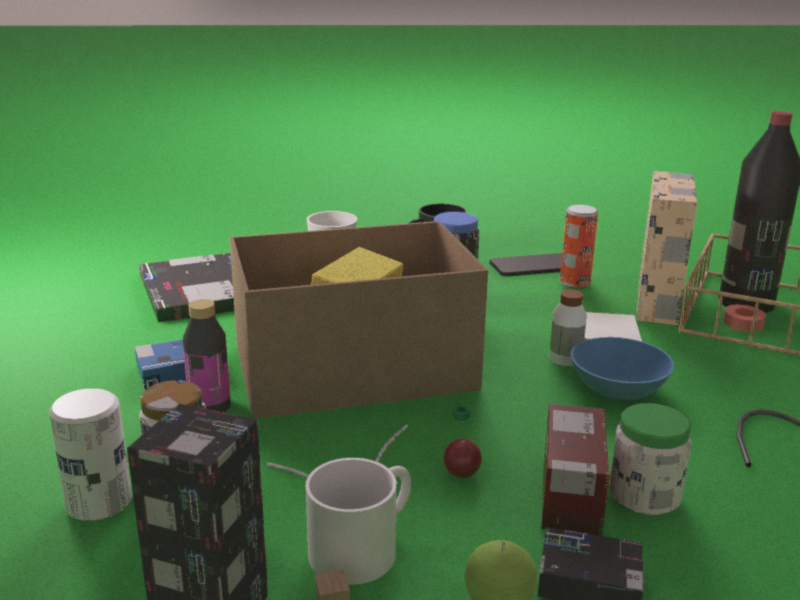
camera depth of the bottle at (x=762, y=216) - 52 inches.
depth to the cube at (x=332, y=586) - 30 inches.
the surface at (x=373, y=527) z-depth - 31 inches.
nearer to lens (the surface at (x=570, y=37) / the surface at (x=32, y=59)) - The surface at (x=32, y=59).
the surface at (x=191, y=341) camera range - 41 inches.
